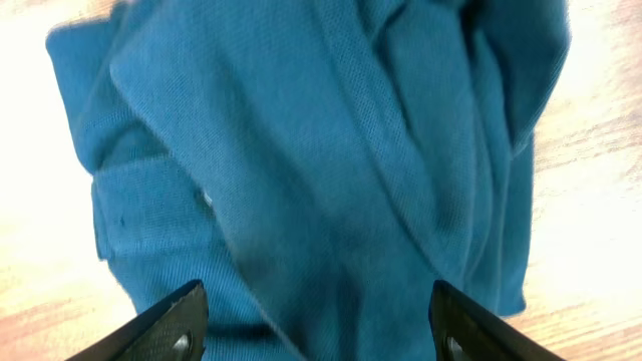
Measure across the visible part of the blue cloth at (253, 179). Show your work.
Real size ≈ 21.6 cm
Endpoints: (93, 179), (531, 179)
Size in pixels = 531 - 93 = 438 px
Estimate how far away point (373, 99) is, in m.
0.134
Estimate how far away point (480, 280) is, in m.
0.176
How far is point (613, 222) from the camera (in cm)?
20.8
